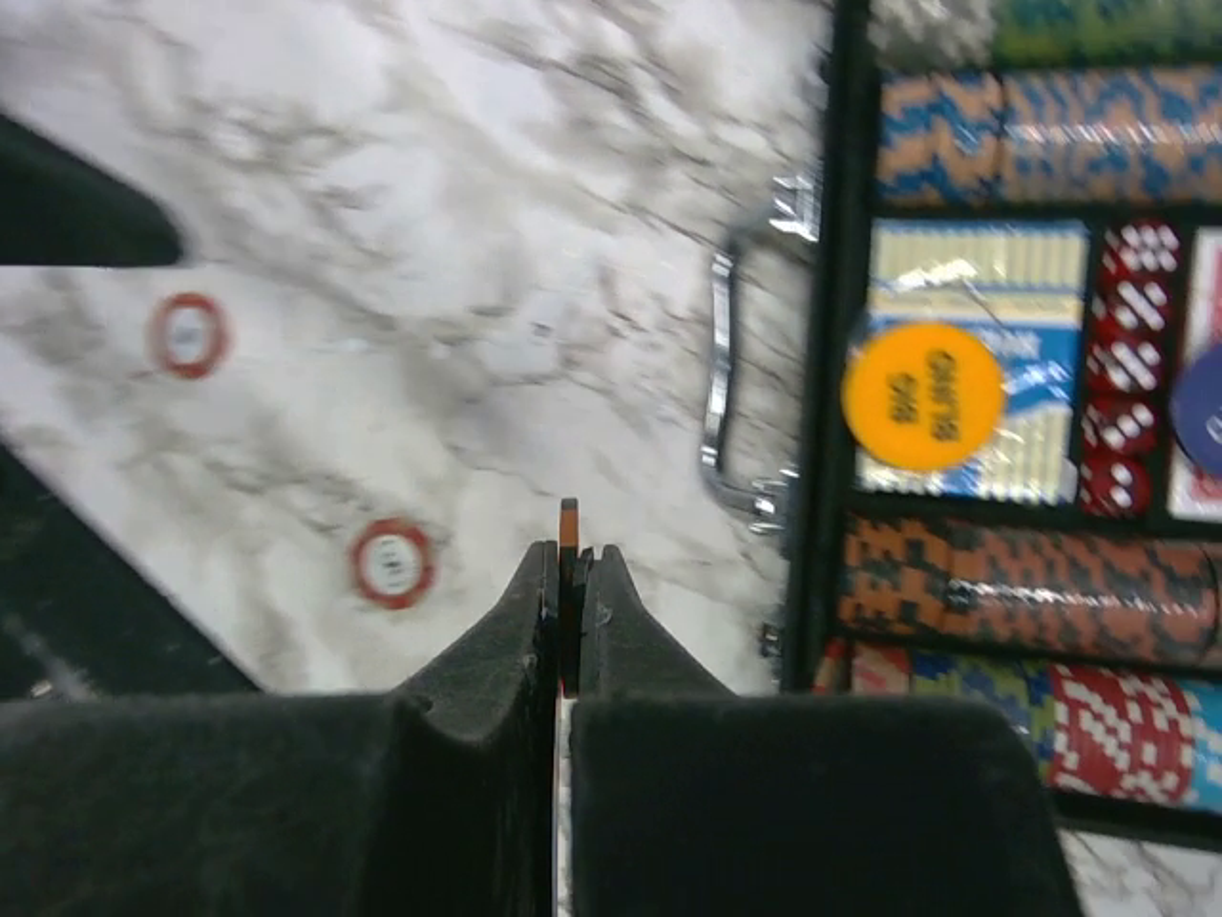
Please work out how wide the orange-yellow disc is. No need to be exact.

About 0.05 m.

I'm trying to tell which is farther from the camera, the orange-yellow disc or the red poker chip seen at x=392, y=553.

The red poker chip.

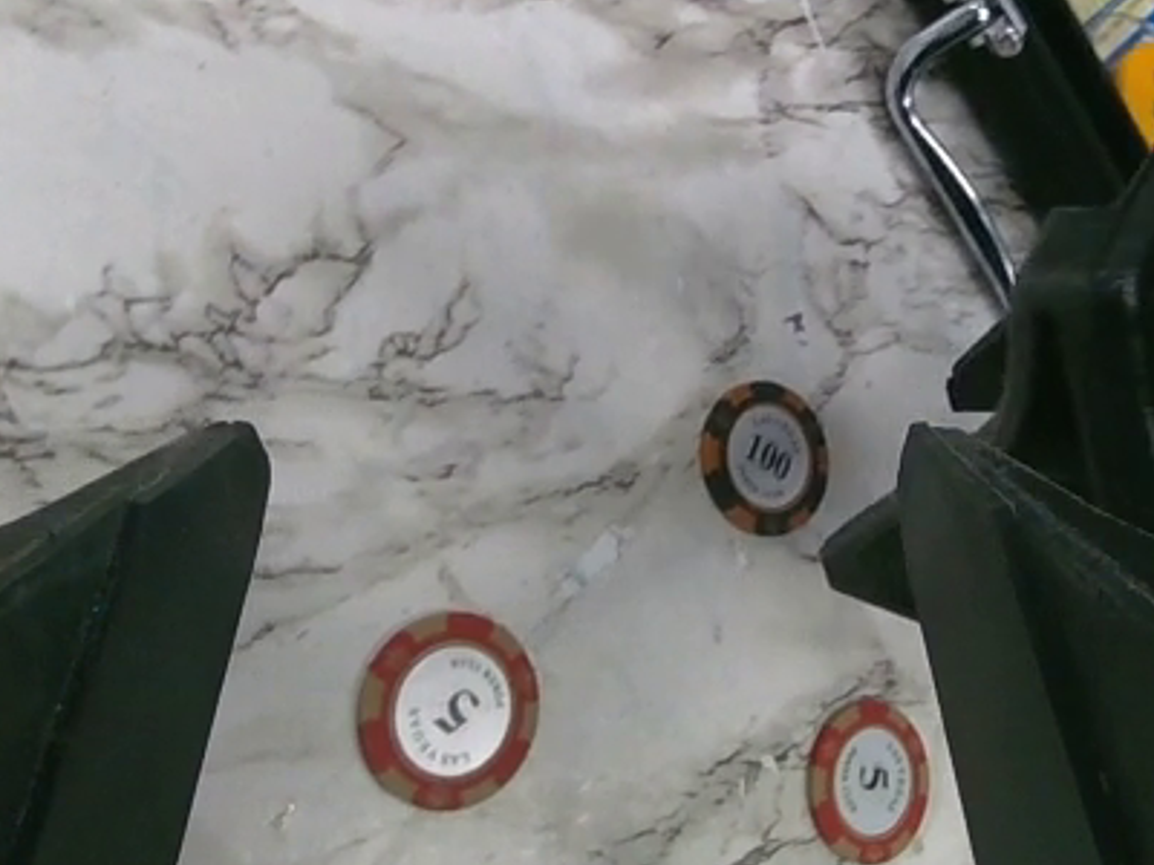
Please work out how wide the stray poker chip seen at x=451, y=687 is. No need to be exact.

About 0.04 m.

